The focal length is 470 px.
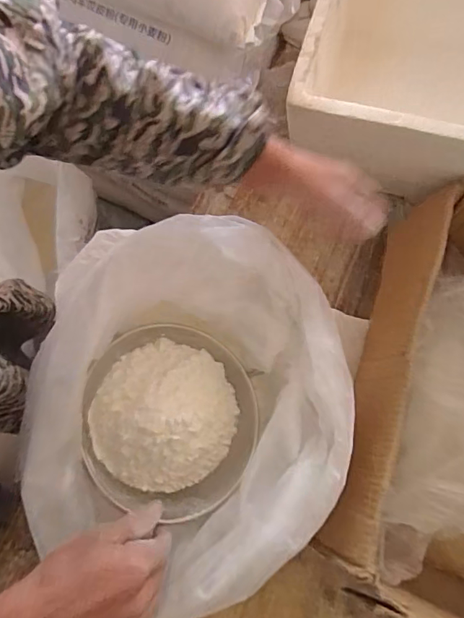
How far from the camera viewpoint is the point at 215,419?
617 millimetres

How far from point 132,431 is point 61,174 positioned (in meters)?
0.543

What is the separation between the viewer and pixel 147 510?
51.2cm

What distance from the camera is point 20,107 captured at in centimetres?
31.4

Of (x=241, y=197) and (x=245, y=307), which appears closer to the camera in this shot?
(x=245, y=307)

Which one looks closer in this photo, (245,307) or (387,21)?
(245,307)

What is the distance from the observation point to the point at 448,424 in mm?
657

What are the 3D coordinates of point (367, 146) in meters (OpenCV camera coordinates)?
(0.192, -0.241, 0.660)

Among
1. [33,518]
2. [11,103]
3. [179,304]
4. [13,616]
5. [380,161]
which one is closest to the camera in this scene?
[11,103]

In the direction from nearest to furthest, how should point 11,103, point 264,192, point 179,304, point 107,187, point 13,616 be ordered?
point 11,103, point 13,616, point 179,304, point 264,192, point 107,187

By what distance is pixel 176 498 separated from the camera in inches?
23.28

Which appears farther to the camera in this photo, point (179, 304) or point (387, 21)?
point (387, 21)

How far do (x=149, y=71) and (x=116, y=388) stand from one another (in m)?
0.372

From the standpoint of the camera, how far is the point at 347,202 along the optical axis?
0.510 m

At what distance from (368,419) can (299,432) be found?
115mm

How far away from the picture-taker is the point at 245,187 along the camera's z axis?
33.14 inches

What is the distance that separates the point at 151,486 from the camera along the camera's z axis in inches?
23.35

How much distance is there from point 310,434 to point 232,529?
0.416ft

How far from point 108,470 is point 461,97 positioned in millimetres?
844

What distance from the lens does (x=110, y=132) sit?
16.79 inches

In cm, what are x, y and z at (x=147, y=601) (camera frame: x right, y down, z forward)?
(-8.1, 24.8, 48.4)

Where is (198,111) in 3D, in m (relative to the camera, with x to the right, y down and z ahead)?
(-0.033, -0.197, 0.428)

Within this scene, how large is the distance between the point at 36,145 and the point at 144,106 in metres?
0.117
